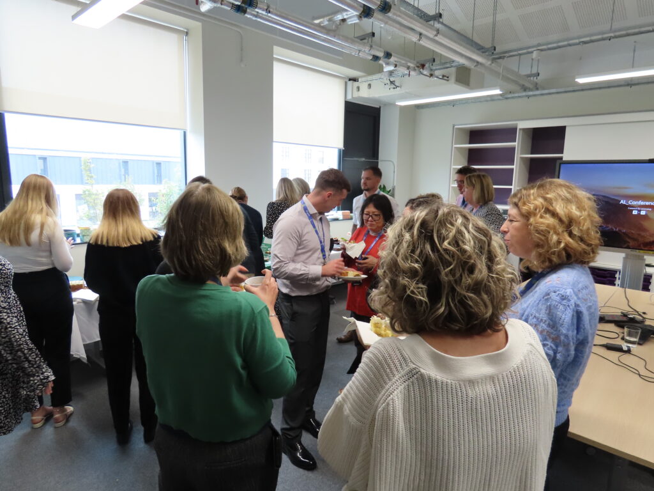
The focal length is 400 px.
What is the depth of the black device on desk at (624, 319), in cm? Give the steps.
Opposite edges: (598, 319), (644, 319)
True size: about 27.4 cm
Size in the image = 644 - 598 = 46 px
Distance = focal length * true size / size in the image = 400 * 27.4 / 46 = 238.3 cm
